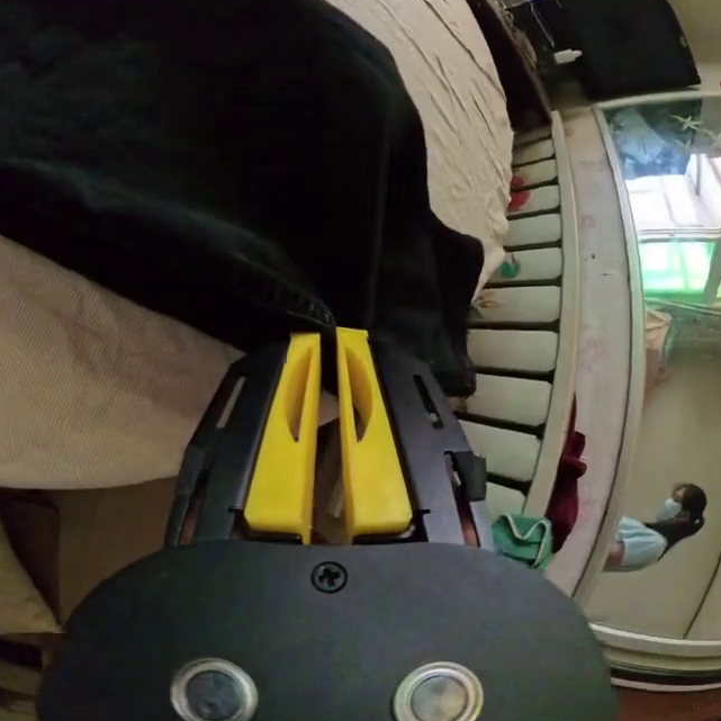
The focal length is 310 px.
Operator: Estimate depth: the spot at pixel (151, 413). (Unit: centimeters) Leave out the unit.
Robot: 16.5
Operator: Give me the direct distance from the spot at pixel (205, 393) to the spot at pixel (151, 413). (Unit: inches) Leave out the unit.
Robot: 1.5
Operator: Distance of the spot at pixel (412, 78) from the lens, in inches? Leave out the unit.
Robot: 12.6
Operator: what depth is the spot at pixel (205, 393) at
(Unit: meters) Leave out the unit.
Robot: 0.188
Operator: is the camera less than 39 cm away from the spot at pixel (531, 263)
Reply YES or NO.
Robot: NO.
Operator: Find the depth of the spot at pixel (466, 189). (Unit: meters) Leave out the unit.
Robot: 0.416
